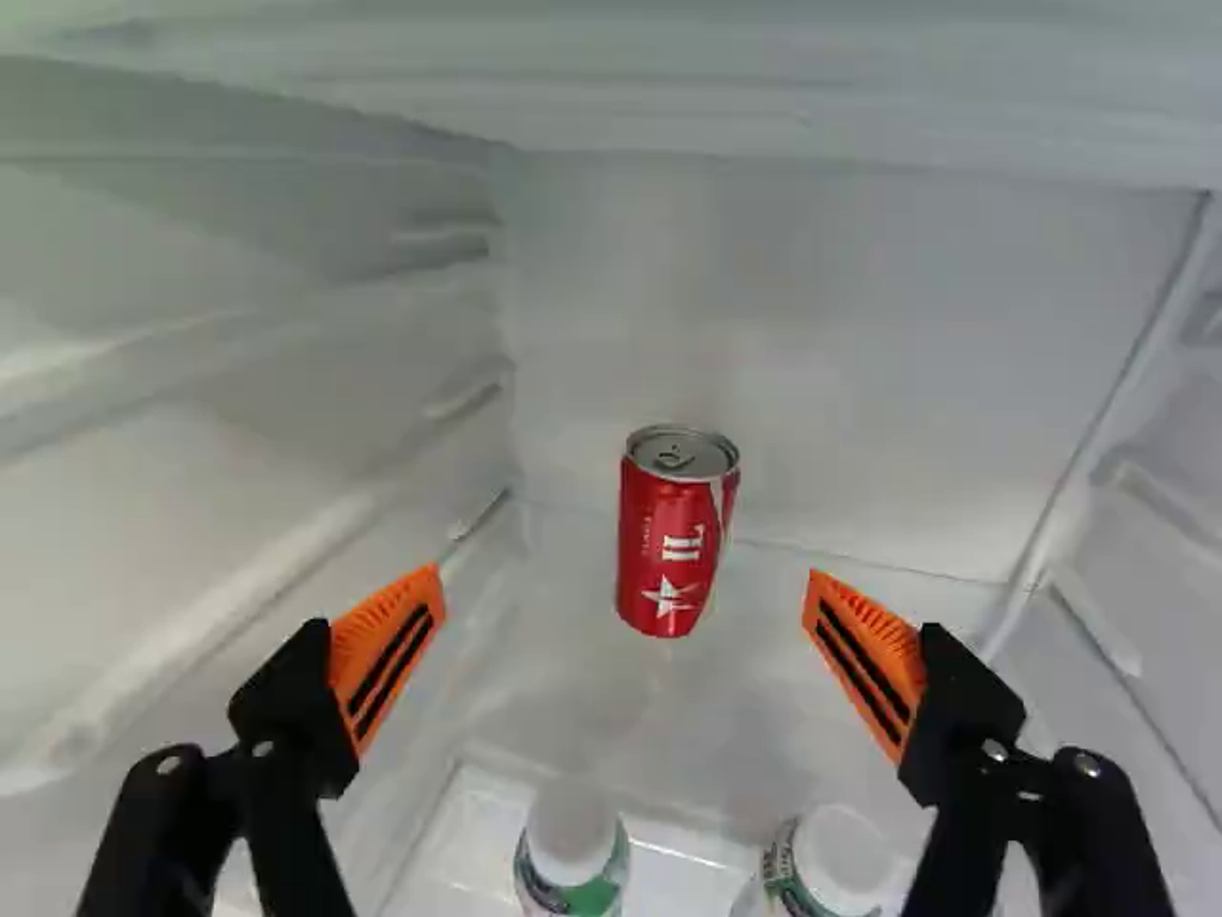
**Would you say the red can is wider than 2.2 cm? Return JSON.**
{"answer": true}

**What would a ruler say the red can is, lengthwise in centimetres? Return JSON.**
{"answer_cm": 10.9}

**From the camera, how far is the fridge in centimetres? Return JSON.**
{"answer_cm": 18.5}

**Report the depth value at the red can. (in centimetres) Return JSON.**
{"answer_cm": 20.4}

